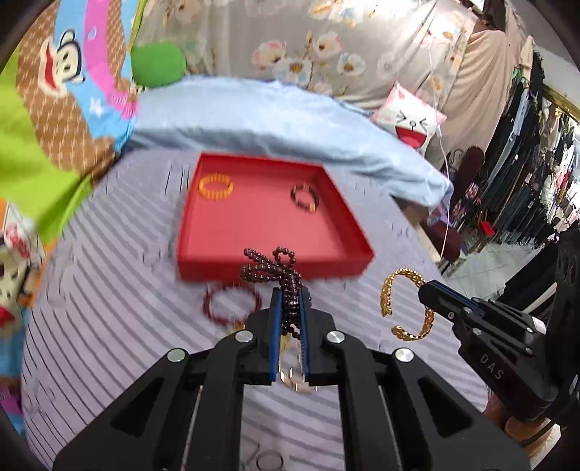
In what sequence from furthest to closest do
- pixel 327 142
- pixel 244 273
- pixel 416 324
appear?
pixel 327 142 > pixel 416 324 > pixel 244 273

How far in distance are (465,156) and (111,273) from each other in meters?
1.83

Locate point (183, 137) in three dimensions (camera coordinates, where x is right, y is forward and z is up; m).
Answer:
(-0.270, 0.482, 0.250)

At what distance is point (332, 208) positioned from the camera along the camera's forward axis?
389mm

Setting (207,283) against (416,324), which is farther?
(416,324)

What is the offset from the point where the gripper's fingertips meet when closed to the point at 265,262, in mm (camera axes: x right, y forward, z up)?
(-15, 7, 18)

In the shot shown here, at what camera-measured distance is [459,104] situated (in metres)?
0.93

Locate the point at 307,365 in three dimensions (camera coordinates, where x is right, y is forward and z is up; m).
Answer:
(0.006, 0.064, -0.043)

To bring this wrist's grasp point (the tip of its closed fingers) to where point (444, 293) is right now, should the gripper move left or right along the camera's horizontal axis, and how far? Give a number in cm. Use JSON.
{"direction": "right", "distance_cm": 12.0}

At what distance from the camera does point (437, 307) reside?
0.14m

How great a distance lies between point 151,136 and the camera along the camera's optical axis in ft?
1.48

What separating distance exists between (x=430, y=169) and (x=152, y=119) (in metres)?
1.06

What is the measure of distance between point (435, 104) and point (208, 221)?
147.5 centimetres

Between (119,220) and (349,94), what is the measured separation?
1384mm

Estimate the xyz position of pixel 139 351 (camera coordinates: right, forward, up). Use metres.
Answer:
(-0.155, 0.168, -0.120)

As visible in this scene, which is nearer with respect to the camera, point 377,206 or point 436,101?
point 377,206

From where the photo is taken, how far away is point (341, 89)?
1131 millimetres

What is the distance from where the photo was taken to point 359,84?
3.573ft

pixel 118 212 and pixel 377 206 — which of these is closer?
pixel 118 212

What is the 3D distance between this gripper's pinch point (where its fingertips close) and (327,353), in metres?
0.06

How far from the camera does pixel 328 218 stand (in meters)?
0.39

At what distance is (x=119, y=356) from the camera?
6.09 inches

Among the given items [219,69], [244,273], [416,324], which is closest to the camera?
[244,273]

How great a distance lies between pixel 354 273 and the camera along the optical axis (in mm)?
298

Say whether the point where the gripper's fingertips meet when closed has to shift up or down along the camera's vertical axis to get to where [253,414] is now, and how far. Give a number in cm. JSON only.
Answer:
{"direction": "down", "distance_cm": 13.6}

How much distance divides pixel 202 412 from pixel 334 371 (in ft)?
0.14

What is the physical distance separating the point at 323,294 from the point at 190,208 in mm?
219
